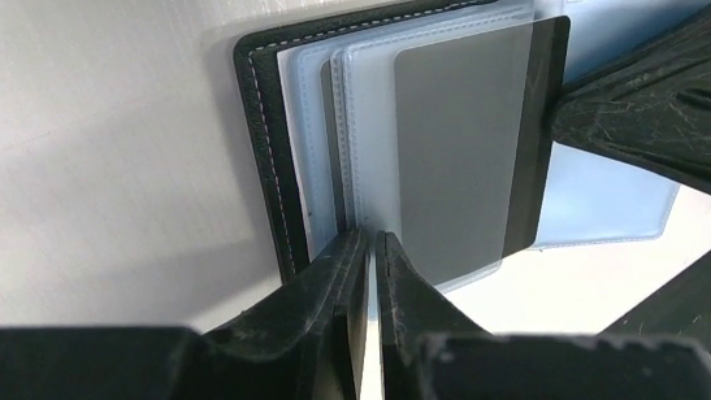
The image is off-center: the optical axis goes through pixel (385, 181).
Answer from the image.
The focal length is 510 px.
Using camera axes x right, y down, z forward, what displacement in m would take the gripper's fingertips to the grey card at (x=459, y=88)?
Answer:
0.025, -0.042, -0.006
